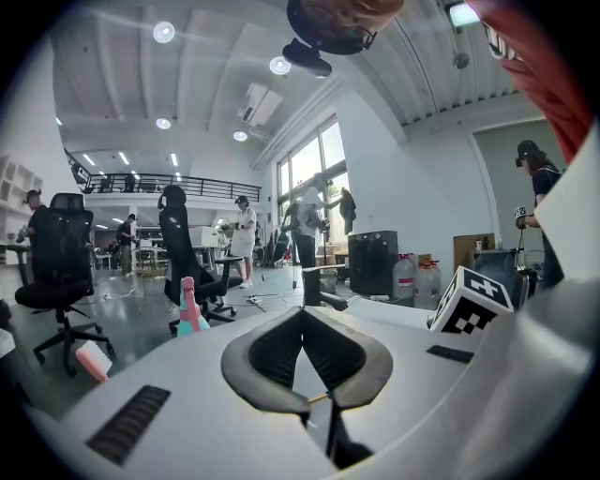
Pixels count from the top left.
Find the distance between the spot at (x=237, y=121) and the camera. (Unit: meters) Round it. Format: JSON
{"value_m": 4.28}

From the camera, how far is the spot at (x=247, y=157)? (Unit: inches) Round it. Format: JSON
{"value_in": 191}

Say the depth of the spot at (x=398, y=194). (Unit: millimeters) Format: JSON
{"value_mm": 2058}

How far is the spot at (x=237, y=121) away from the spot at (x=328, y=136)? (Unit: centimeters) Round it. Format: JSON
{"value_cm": 373}

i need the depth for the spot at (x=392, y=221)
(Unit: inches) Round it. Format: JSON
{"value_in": 85}

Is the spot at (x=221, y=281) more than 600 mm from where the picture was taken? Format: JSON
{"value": true}

